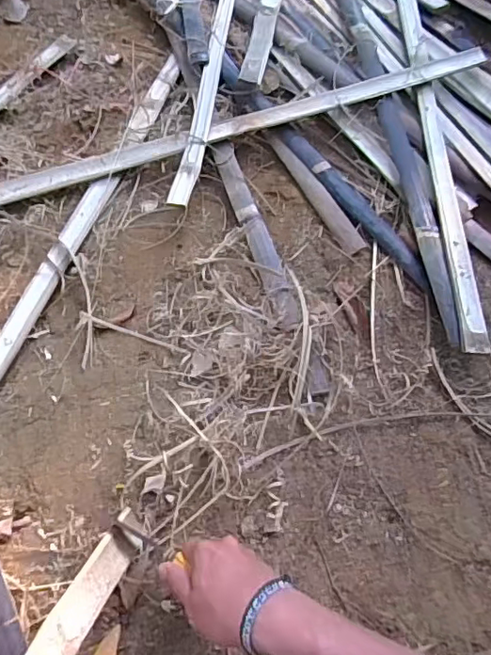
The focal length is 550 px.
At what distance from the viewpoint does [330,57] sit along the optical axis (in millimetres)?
886

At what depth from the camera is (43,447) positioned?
0.62m

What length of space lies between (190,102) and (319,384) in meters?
0.49

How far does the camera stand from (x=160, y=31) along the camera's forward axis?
95.2cm

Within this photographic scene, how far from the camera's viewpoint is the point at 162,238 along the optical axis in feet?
2.50

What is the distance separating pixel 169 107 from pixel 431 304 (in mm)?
518

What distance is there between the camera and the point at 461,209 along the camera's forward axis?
0.78 meters

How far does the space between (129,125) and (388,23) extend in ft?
1.61

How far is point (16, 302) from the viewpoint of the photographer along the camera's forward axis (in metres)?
0.71

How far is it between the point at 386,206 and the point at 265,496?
44.9 centimetres

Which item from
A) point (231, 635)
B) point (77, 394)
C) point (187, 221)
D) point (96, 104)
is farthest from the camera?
point (96, 104)

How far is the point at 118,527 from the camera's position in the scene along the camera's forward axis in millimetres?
561

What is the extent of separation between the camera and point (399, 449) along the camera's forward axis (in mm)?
650

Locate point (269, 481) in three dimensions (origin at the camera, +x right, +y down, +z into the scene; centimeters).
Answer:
(2.7, 16.9, 62.0)

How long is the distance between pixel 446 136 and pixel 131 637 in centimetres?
77.6

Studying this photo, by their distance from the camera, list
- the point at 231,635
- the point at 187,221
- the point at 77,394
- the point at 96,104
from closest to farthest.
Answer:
the point at 231,635
the point at 77,394
the point at 187,221
the point at 96,104

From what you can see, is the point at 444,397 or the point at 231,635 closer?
the point at 231,635

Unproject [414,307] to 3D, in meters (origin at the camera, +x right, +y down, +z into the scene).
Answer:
(0.230, -0.028, 0.742)

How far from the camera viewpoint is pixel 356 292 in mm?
738

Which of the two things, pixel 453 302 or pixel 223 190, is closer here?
pixel 453 302

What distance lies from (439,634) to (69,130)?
0.83 metres

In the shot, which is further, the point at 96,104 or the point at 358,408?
the point at 96,104

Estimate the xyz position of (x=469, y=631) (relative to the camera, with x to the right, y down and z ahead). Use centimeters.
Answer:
(22.8, 30.8, 57.7)
